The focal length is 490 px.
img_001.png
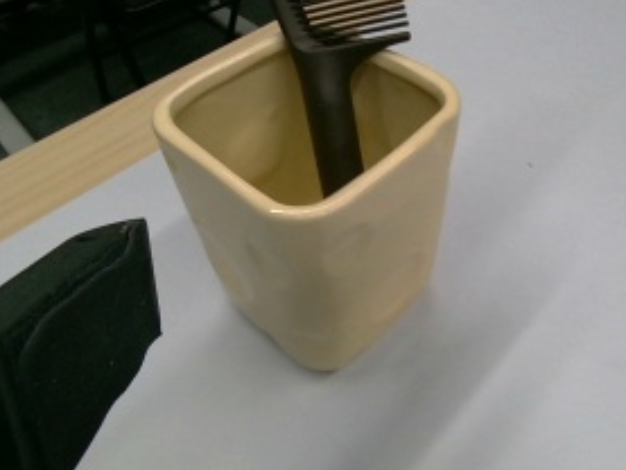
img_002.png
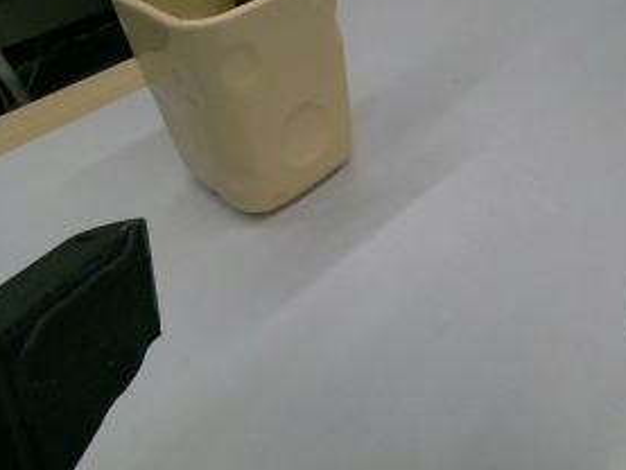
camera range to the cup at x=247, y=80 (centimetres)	20.7
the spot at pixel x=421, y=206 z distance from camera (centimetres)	25.5
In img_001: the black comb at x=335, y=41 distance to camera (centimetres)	17.5
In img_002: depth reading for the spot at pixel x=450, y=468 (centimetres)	16.7
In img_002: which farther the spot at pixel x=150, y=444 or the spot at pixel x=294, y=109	spot at pixel x=294, y=109
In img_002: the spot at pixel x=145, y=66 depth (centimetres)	24.3
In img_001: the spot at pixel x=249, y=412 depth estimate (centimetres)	20.7
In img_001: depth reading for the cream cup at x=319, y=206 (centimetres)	13.1
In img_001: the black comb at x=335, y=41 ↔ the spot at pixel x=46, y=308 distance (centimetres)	13.9
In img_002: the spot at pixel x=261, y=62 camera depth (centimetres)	20.6
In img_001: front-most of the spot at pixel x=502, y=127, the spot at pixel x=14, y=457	spot at pixel x=14, y=457
